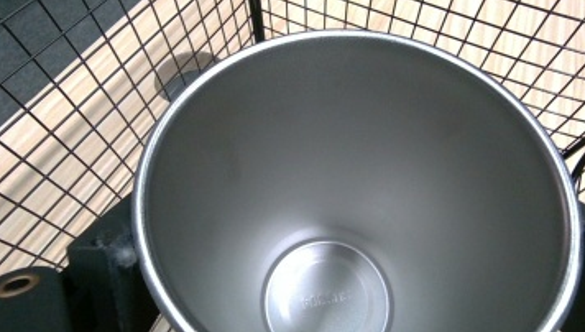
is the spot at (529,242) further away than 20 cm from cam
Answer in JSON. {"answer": false}
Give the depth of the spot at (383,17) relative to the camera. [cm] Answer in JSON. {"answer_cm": 28.3}
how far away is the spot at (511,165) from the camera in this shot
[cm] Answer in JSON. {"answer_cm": 7.2}
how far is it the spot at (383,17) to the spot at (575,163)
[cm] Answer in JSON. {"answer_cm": 17.3}
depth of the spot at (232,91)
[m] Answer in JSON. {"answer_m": 0.083}
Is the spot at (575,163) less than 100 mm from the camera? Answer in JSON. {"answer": false}
